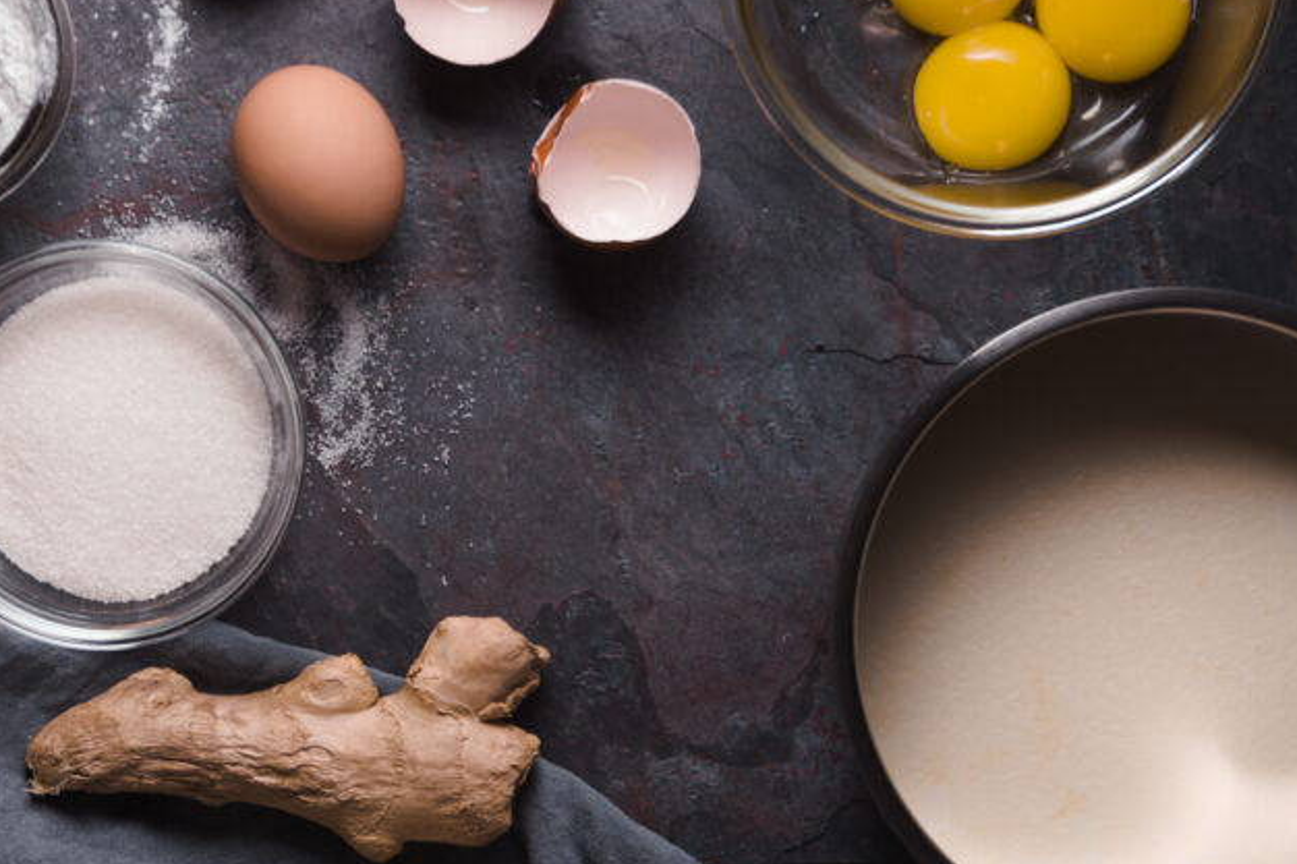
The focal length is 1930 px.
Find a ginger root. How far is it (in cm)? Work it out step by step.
Position in the image: (322, 742)
Opposite edges: (30, 751), (533, 734)
Size in pixels = √((533 - 30)² + (751 - 734)²) = 503 px
Real size ≈ 13.2 cm
Depth = focal length × real size / size in pixels = 1930 × 13.2 / 503 = 50.6 cm
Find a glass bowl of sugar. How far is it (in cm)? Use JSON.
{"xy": [100, 442], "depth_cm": 52.0}
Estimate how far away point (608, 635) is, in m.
0.53
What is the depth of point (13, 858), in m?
0.51
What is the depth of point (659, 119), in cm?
51.3
